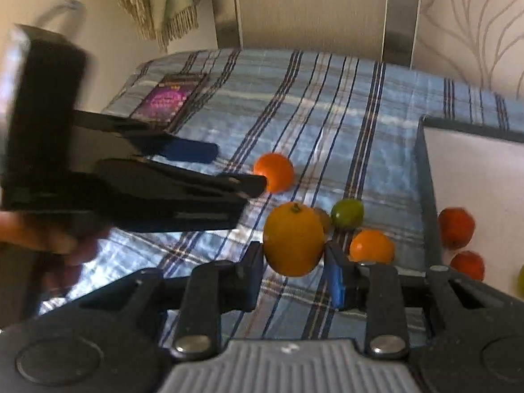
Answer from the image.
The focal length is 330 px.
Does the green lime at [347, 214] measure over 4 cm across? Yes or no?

No.

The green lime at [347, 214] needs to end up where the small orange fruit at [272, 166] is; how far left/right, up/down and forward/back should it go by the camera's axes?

Left: 6.2 cm; up: 3.9 cm; forward: 3.5 cm.

